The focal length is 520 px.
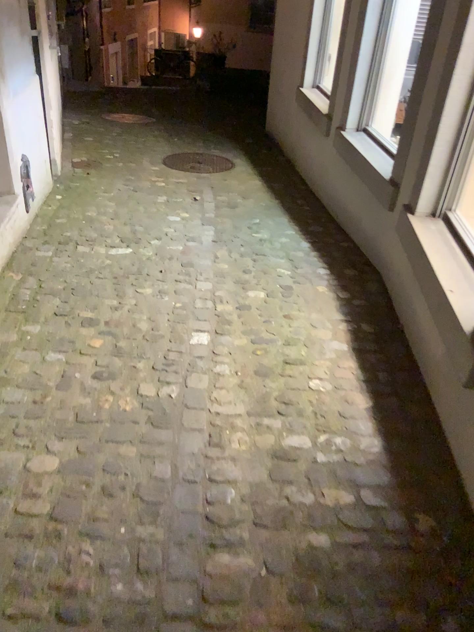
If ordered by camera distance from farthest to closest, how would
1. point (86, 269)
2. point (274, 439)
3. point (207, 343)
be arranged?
point (86, 269), point (207, 343), point (274, 439)

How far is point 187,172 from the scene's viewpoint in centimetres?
469

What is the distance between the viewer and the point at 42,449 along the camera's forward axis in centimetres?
165

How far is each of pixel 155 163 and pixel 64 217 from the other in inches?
65.5

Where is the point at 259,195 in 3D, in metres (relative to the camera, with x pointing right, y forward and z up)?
(0.19, 4.26, 0.93)

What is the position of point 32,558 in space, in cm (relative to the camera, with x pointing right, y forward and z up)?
(-52, 132, -63)

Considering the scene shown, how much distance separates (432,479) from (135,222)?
8.28ft

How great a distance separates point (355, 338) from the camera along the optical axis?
92.0 inches

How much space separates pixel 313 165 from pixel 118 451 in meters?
3.35

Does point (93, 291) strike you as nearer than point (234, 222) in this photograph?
Yes

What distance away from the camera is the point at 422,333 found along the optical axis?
212 centimetres

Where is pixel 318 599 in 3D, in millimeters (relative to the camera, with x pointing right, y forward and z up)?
(199, 1265, -703)

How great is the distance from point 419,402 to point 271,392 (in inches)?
21.9

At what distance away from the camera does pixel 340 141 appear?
3.66 meters

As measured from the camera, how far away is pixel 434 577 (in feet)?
4.38

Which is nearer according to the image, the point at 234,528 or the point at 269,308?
the point at 234,528

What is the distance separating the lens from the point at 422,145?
2.34m

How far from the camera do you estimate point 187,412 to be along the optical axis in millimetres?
1864

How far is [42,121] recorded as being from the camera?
363 centimetres

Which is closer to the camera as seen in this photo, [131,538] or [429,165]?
[131,538]

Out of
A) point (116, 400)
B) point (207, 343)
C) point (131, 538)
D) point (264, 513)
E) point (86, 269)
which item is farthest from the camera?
point (86, 269)

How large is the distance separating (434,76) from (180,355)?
1565 mm

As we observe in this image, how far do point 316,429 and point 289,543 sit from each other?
0.47 metres
